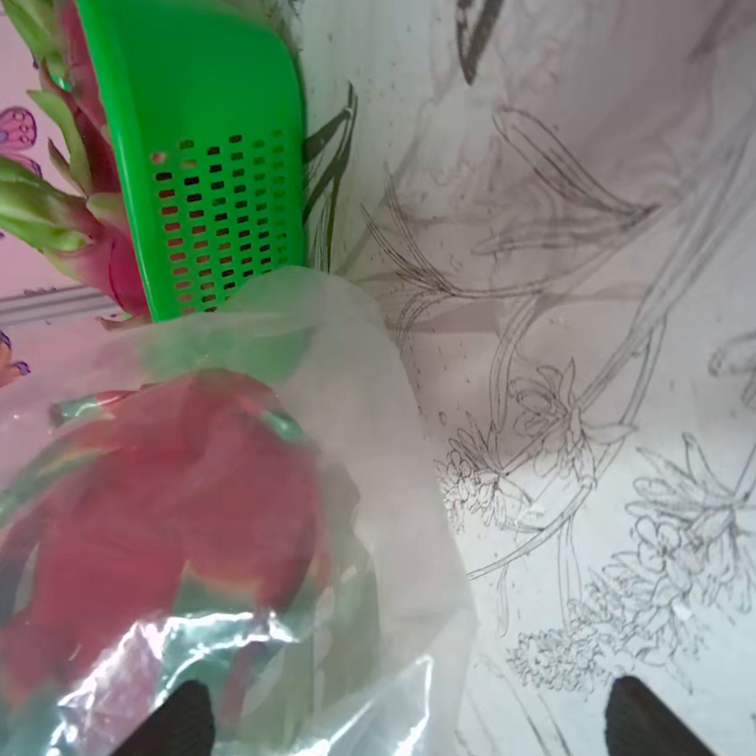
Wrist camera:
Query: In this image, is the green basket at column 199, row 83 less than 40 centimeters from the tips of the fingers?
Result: Yep.
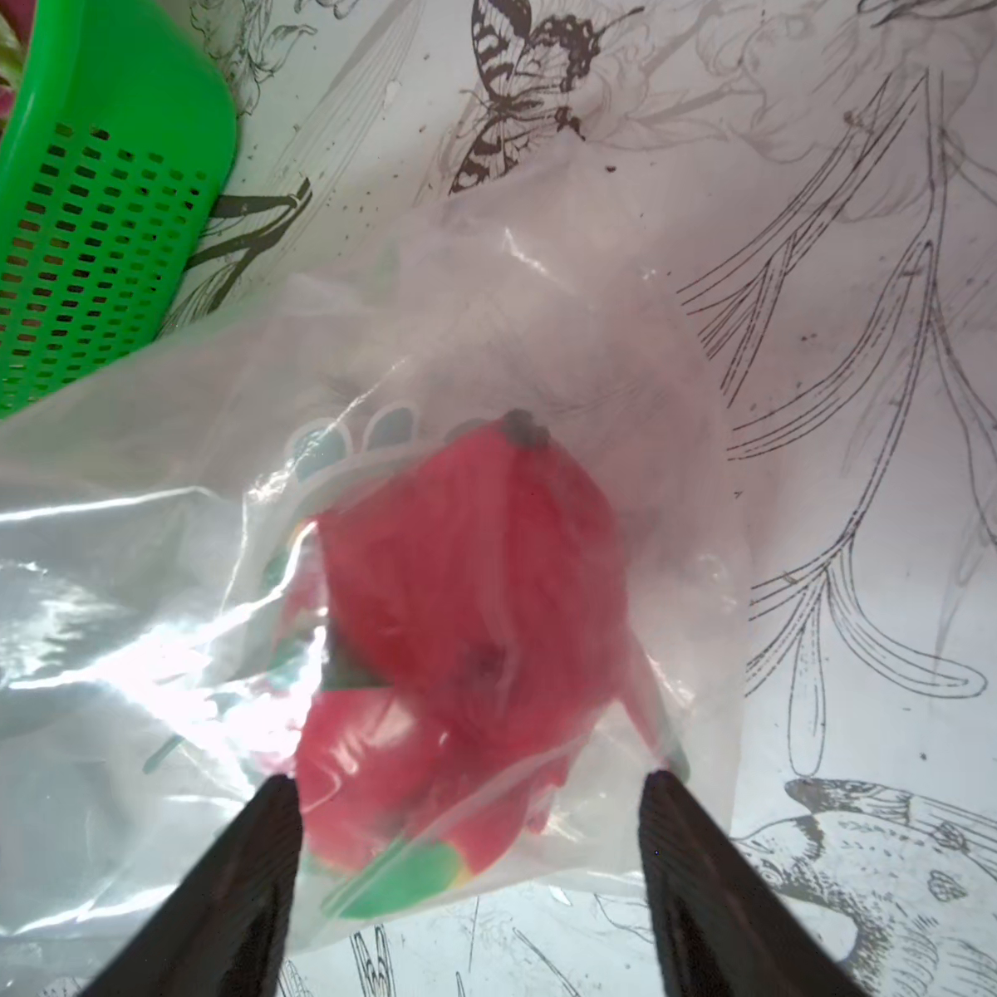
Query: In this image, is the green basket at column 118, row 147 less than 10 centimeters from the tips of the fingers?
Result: Nope.
